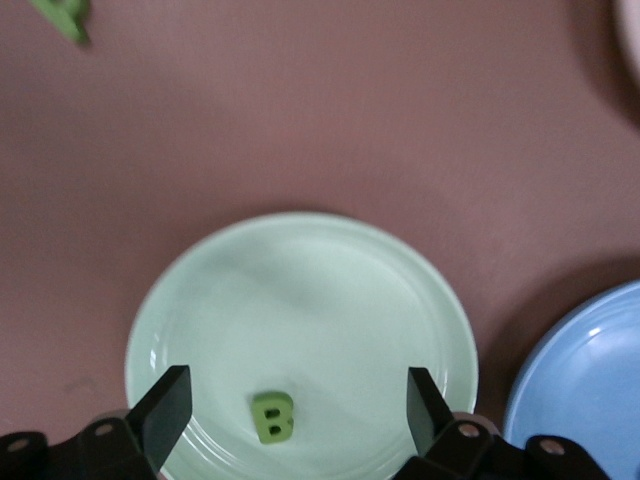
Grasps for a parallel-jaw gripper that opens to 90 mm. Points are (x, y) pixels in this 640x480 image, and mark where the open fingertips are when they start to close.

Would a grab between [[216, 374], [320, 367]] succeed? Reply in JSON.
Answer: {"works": false, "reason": "misses"}

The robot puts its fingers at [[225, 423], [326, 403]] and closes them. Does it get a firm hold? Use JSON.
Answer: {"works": true}

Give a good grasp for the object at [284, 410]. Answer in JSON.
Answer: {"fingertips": [[247, 387], [296, 441]]}

